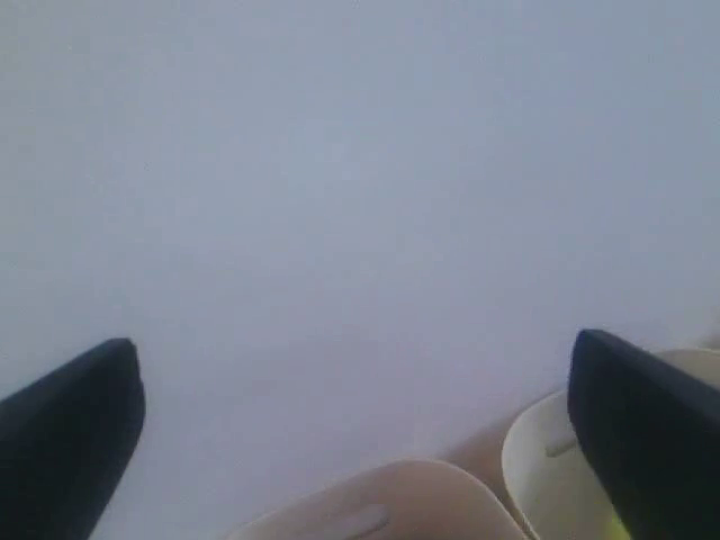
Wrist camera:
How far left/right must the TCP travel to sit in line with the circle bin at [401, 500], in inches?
right by 1.0
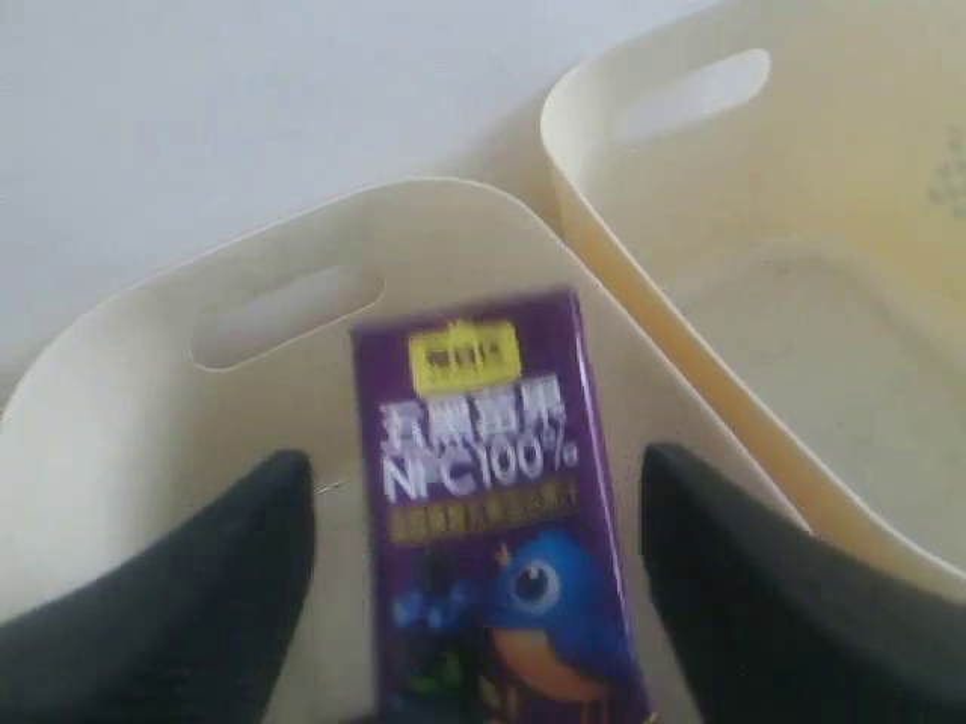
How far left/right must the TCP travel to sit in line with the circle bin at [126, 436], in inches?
left by 5.1
